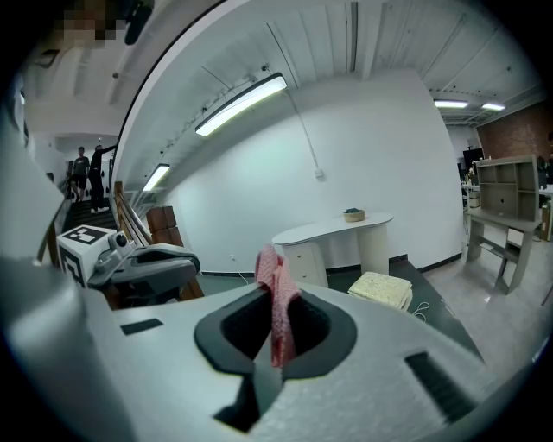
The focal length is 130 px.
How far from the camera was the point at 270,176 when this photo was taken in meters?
1.754

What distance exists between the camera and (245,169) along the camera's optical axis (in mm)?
1875

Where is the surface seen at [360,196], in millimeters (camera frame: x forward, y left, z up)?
(1386, -980, 253)

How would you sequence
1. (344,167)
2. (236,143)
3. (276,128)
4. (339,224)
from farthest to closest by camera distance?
1. (236,143)
2. (276,128)
3. (344,167)
4. (339,224)

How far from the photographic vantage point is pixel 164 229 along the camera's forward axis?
2.305 ft

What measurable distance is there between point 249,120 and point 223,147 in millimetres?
625

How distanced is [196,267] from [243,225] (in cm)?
200.4

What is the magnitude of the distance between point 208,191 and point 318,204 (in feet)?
6.386

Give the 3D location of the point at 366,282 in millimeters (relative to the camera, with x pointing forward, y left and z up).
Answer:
(749, -618, -457)

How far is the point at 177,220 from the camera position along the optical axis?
2.850 metres

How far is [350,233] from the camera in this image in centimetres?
150.9

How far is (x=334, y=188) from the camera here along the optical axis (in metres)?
1.486

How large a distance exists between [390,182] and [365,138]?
600mm

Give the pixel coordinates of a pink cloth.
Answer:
(278, 298)

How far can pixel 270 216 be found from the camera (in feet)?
6.092

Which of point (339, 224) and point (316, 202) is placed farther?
point (316, 202)

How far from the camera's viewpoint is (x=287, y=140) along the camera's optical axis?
5.181 ft

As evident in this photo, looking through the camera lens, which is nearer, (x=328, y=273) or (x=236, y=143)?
(x=328, y=273)
